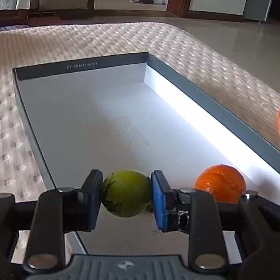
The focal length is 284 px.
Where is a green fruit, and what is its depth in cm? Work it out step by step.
Pixel: (126, 193)
Opposite edges: (126, 169), (126, 218)
Apparent span = 218 - 169 = 49 px
Actual span ≈ 2.4 cm
Distance = focal length · actual span / apparent span = 284 · 2.4 / 49 = 13.9 cm
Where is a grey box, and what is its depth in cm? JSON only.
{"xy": [229, 121], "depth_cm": 25.4}
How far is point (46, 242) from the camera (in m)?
0.067
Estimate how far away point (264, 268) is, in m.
0.053
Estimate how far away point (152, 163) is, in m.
0.243
